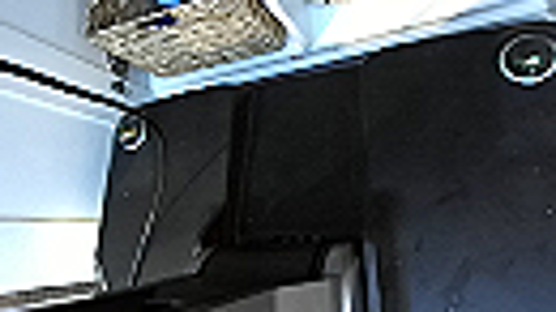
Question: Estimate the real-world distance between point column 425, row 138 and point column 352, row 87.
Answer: 14.5 centimeters

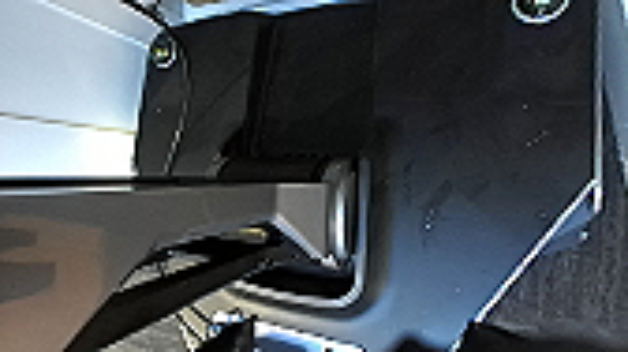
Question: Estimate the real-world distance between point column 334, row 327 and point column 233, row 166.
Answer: 23.5 centimeters

